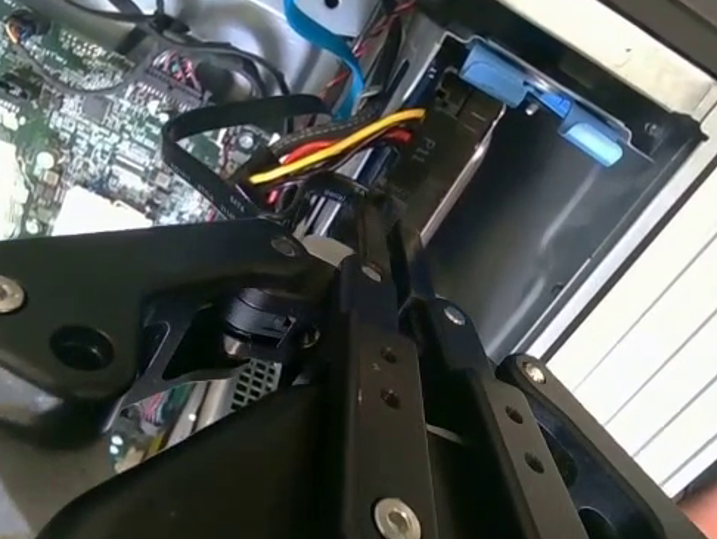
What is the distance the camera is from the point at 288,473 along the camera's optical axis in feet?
0.240

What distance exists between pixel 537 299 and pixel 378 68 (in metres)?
0.091

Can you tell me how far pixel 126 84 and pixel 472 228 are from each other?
17.8 cm

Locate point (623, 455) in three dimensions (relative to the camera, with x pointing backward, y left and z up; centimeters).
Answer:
(-10.0, -4.5, -3.2)

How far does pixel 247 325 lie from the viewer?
0.105 meters

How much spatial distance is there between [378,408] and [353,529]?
0.067ft

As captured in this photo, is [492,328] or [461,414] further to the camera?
[492,328]

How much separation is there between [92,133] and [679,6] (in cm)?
26.1

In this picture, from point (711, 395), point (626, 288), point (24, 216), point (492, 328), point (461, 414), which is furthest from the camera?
point (711, 395)

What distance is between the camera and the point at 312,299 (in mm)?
107

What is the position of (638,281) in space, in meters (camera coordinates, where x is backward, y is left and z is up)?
(-0.360, -0.173, -0.007)

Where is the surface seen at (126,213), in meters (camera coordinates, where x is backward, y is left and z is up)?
(-0.307, 0.123, 0.030)

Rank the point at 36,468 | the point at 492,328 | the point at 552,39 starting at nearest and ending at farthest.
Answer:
the point at 36,468, the point at 552,39, the point at 492,328

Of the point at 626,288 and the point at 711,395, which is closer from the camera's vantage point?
the point at 626,288

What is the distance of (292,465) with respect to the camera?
0.244 feet

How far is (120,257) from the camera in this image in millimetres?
86

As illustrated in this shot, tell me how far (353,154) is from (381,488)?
0.105 metres

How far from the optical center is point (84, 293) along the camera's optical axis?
0.250 ft

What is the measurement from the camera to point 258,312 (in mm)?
104

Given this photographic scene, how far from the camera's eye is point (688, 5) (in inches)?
4.94

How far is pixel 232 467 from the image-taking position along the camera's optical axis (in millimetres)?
70

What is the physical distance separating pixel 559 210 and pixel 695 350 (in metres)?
0.252

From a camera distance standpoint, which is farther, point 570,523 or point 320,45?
point 320,45
